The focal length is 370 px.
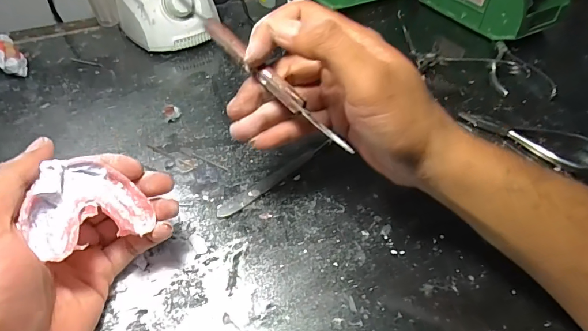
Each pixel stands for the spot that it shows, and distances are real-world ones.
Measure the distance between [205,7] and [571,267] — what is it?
1.452 feet

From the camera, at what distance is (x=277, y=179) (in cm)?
31.5

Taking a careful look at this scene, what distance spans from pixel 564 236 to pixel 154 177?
0.232 metres

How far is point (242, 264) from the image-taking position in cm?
26.0

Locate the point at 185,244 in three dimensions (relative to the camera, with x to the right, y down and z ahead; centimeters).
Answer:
(-8.0, 5.8, 27.0)

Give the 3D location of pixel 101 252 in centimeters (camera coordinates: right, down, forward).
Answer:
(-12.4, 5.6, 23.8)

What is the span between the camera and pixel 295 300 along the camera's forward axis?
24.3 cm

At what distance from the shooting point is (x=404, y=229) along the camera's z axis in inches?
11.24

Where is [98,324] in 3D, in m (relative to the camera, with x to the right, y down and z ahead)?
(-0.122, 0.099, 0.229)

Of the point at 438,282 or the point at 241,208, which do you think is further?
the point at 241,208

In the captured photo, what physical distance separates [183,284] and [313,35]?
0.592 ft

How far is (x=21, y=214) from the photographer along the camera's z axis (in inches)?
7.52

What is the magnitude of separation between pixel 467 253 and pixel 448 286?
1.30 inches

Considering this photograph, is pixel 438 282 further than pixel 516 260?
Yes

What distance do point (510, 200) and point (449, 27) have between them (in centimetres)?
43.4

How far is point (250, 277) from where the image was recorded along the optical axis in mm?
254

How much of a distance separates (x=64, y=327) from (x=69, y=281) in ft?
0.095

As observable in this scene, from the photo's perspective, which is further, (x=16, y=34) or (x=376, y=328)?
(x=16, y=34)

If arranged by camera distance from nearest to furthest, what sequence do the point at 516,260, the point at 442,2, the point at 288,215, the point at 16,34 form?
1. the point at 516,260
2. the point at 288,215
3. the point at 16,34
4. the point at 442,2

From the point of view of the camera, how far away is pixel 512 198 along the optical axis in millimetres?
197

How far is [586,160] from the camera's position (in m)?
0.342

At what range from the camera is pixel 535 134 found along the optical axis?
0.367 m

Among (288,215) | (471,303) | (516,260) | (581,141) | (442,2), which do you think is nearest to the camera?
(516,260)
